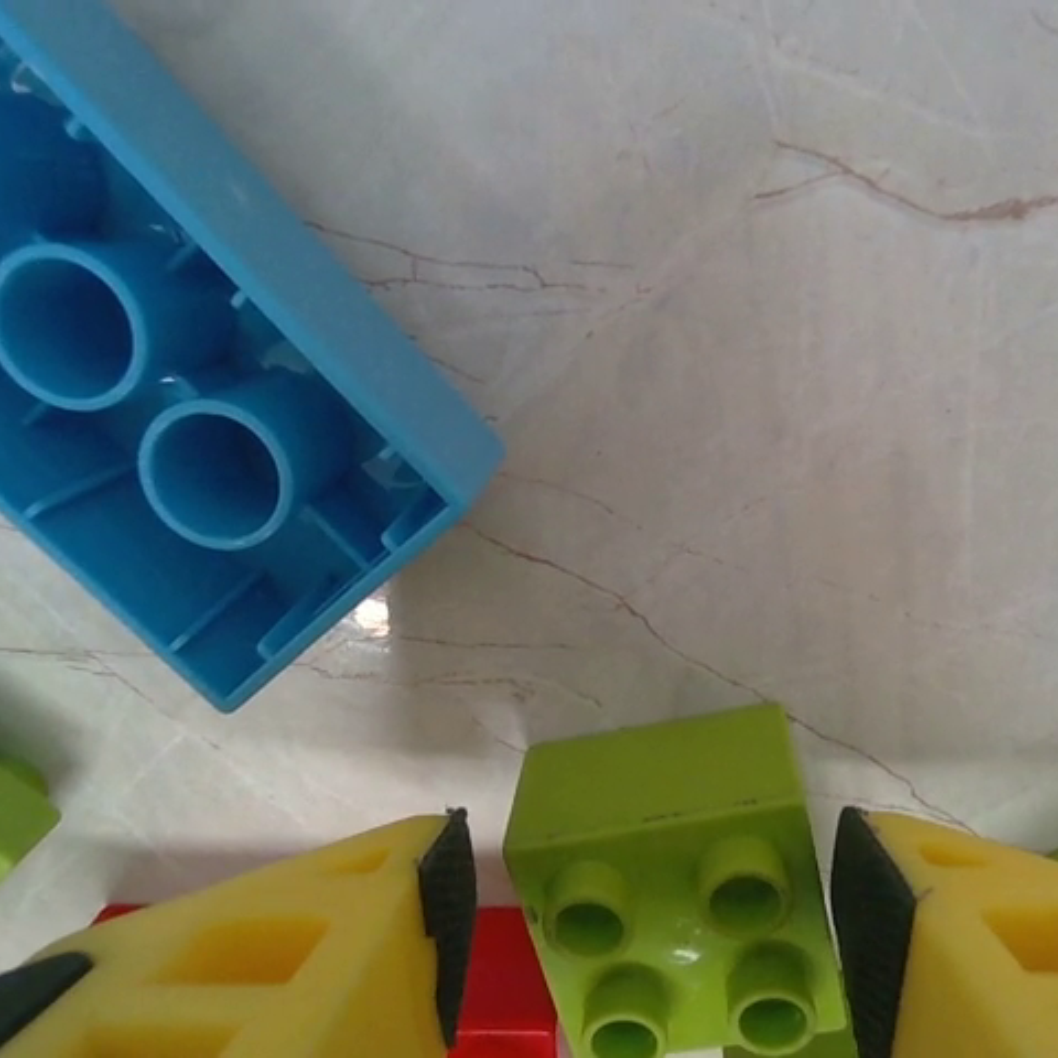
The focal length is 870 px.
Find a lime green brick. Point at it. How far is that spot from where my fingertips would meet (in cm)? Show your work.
Where the fingertips would meet: at (651, 858), depth ≈ 9.3 cm
Lime green brick: at (660, 849), depth ≈ 8.8 cm
Ahead = object depth - fingertip depth = 8.8 - 9.3 = -0.5 cm
Right of the fingertips ≈ 0.1 cm
Down from the fingertips ≈ -0.3 cm
Total distance = sqrt(ahead^2 + right^2 + down^2) = sqrt((-0.5)^2 + 0.1^2 + (-0.3)^2) = 0.6 cm
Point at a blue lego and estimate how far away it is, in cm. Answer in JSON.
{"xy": [179, 395], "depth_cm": 7.5}
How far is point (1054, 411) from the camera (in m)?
0.090
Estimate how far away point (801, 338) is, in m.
0.089
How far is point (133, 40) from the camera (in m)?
0.074
